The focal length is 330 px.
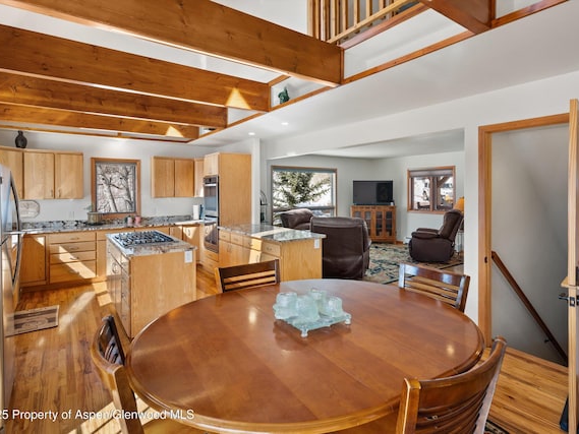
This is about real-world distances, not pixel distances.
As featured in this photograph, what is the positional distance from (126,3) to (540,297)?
4938 millimetres

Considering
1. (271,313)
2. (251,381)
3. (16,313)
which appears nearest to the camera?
(251,381)

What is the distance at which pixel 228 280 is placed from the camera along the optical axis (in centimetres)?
229

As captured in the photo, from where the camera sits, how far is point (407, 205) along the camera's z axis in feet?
30.7

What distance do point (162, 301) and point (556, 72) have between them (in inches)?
152

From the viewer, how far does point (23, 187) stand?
5.10 metres

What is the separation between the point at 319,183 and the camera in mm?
9326

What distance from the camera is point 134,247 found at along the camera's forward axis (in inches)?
135

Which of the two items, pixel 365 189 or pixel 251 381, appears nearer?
pixel 251 381

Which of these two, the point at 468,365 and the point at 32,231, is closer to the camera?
the point at 468,365

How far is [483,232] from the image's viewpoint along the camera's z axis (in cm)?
298

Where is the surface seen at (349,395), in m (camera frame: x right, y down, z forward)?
(0.18, 0.54, 1.00)

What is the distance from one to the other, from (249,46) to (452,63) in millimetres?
1421

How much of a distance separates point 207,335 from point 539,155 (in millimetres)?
4075

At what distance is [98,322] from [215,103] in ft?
9.17

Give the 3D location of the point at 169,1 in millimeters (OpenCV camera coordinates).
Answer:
(-705, -1269, 1967)

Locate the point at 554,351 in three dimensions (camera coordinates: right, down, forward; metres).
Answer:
(3.27, 1.66, 4.01)

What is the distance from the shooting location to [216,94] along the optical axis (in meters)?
3.36

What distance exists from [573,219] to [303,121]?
10.2 feet

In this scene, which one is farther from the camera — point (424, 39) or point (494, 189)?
point (494, 189)

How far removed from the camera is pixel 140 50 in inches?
116

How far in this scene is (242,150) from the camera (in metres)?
6.10

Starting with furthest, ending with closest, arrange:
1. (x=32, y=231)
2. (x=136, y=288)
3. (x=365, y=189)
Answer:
(x=365, y=189)
(x=32, y=231)
(x=136, y=288)
